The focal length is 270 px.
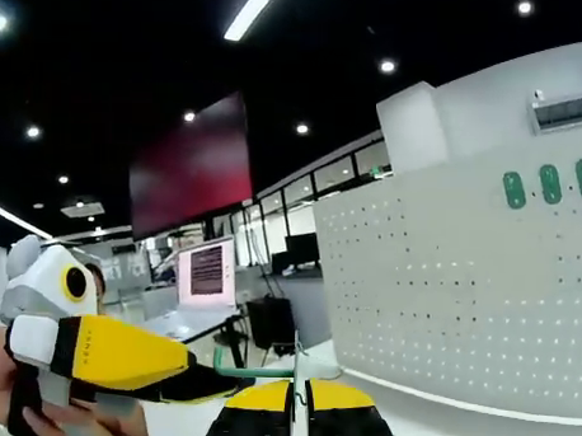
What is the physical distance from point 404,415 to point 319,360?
1.022ft

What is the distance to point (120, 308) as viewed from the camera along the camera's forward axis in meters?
4.153

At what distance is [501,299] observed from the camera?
0.828 ft

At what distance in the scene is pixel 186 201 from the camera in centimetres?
79.9

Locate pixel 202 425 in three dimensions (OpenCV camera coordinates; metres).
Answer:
(-0.163, 0.360, 0.352)

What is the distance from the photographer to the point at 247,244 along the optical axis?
6.660 m

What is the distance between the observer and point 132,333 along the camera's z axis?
87 millimetres

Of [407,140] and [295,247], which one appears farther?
[295,247]

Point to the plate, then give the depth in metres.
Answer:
(498, 296), 0.255 metres

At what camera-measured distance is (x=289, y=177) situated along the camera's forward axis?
5.703m

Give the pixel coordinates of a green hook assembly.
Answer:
(257, 373)

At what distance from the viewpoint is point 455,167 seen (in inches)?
12.04

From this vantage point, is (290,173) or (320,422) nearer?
(320,422)

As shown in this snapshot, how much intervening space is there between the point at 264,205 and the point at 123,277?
3596 mm

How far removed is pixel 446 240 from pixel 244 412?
1.136ft

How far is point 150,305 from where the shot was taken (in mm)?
3480

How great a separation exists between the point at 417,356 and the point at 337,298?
0.679 ft

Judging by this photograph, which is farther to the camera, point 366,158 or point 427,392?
point 366,158

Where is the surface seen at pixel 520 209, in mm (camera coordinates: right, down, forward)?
(270, -22, 233)
